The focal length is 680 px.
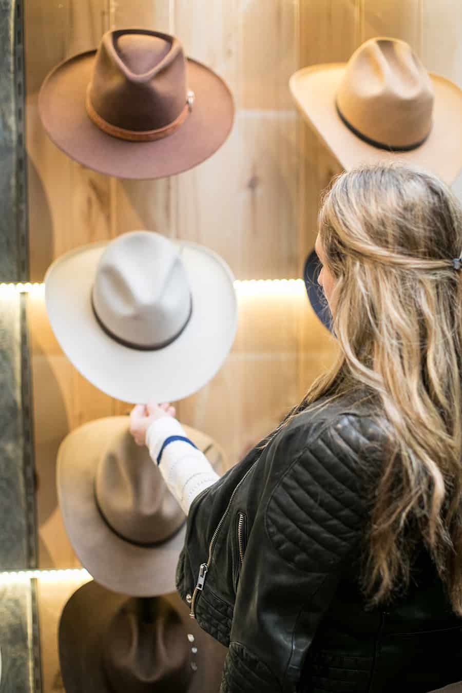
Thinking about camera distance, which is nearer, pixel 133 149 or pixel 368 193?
pixel 368 193

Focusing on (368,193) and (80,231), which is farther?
(80,231)

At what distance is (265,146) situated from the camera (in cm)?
200

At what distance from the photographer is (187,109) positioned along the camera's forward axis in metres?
1.73

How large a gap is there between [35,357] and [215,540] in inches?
42.0

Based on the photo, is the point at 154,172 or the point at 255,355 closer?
the point at 154,172

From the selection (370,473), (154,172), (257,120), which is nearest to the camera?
(370,473)

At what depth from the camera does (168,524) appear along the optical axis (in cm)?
173

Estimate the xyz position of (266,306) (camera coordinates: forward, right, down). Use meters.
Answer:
(2.01, 0.11, -0.12)

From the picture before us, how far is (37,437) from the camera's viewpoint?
1.94 meters

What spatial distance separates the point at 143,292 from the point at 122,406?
1.65ft

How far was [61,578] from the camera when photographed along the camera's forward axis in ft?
6.38

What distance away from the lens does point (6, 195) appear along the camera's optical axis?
188 cm

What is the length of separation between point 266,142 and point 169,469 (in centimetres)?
110

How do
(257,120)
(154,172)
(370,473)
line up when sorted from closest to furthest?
(370,473) < (154,172) < (257,120)

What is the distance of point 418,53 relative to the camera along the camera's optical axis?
2.00 m

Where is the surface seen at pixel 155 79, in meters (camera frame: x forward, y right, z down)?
(1.57, -0.17, -0.61)

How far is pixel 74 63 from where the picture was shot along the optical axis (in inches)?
68.9

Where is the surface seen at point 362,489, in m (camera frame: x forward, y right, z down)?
(0.82, 0.16, 0.17)

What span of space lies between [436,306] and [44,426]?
1.35 metres

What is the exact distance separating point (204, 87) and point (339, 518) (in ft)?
4.41

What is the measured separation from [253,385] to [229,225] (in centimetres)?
48

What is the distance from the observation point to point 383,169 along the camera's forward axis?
0.95m
